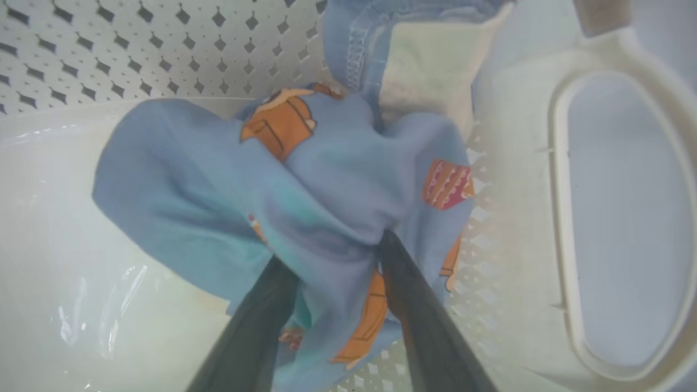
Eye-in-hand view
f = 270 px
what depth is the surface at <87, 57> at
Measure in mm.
101 mm
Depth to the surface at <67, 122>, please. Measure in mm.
130 mm
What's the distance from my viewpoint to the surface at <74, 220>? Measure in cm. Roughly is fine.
16 cm
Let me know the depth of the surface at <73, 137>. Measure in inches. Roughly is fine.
6 in
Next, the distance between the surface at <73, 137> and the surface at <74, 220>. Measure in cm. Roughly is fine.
6 cm
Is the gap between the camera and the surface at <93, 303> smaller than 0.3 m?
yes
